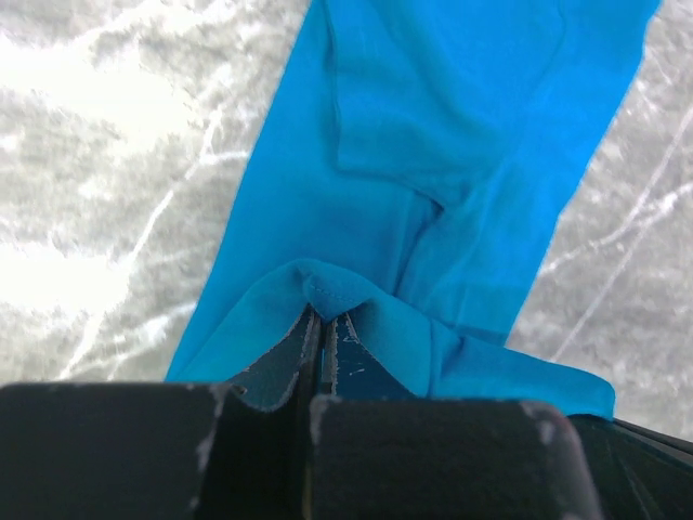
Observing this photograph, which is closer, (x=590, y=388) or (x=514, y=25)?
(x=590, y=388)

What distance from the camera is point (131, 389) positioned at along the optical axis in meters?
0.034

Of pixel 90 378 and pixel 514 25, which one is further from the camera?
pixel 514 25

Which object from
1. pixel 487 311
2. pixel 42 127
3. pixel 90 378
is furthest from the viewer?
pixel 487 311

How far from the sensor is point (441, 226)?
254 mm

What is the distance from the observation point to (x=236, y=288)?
0.756 ft

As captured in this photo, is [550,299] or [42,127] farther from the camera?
[550,299]

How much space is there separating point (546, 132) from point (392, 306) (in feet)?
0.520

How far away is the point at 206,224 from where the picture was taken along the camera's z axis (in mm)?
225

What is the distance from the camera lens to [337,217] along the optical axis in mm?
240

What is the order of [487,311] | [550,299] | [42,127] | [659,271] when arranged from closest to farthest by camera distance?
[42,127] < [487,311] < [550,299] < [659,271]

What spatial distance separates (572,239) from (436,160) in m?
0.139

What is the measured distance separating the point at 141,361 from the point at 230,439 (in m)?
0.217

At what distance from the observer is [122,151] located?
20.5 cm

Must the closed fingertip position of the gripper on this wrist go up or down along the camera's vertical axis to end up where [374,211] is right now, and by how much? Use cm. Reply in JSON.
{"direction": "up", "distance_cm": 4.7}

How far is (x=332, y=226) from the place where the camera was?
24.1 centimetres

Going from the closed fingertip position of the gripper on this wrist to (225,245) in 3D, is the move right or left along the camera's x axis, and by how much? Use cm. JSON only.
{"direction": "left", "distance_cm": 5.8}

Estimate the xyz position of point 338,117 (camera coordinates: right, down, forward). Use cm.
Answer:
(-0.3, -7.7, 22.5)

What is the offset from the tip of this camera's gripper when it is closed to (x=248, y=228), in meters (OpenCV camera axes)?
(-0.046, -0.036, 0.078)

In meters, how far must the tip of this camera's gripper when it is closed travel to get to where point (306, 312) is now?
0.018

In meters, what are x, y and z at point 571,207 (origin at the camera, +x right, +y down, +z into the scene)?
(0.162, -0.040, 0.301)

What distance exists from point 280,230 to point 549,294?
0.207m

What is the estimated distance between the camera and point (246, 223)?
0.744 feet

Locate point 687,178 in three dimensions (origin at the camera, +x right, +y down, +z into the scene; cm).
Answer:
(27.1, -6.7, 33.2)

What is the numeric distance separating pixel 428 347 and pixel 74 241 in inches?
7.25

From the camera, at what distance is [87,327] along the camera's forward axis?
217 millimetres

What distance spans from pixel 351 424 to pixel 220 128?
0.693 ft
